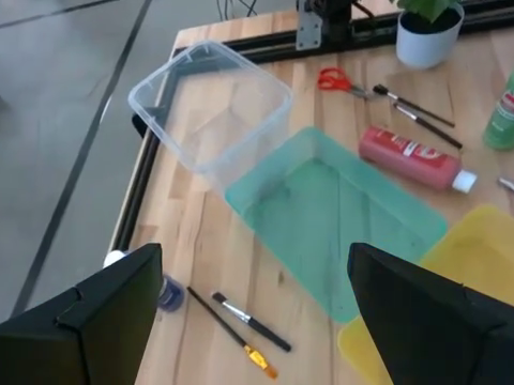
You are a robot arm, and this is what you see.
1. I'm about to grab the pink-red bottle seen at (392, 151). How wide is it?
1.9 in
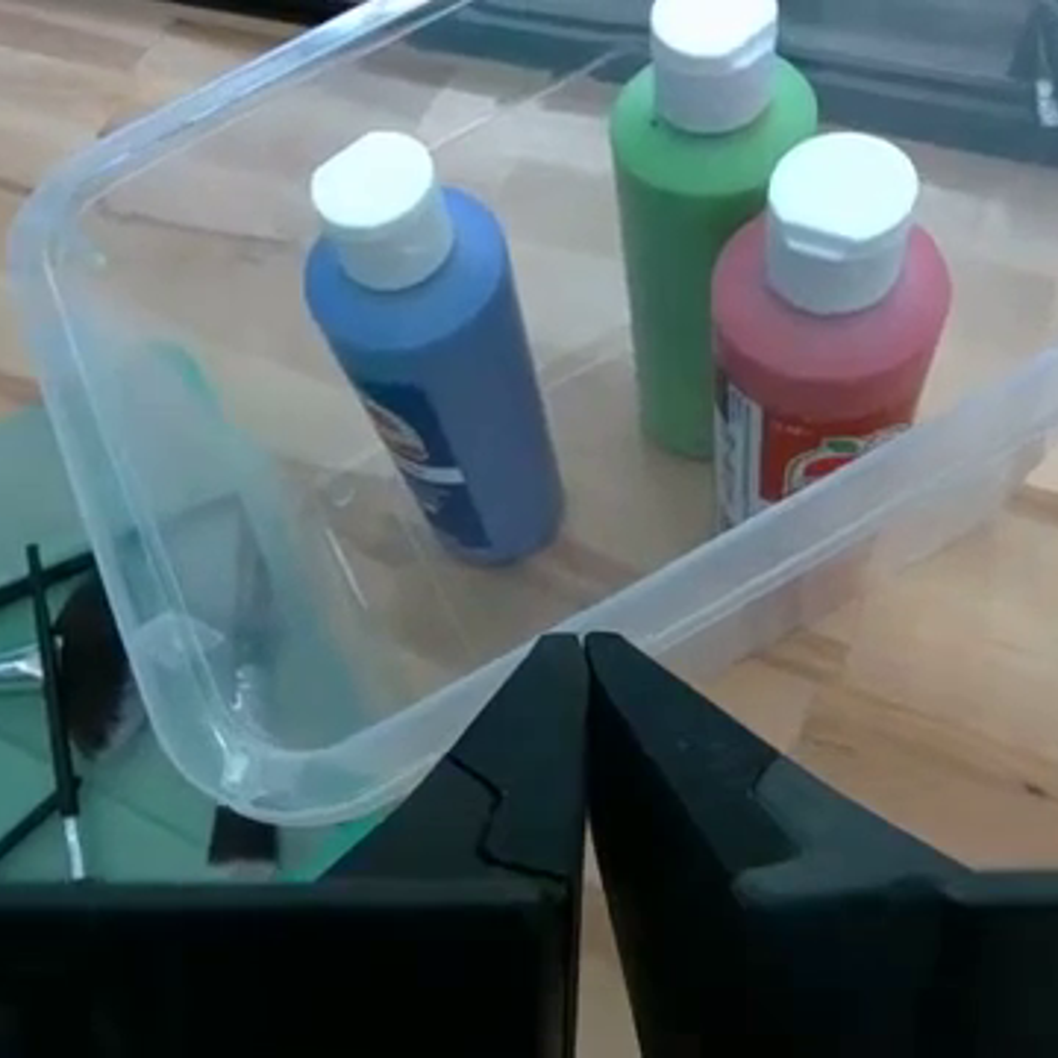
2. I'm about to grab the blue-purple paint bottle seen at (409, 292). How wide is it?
1.8 in
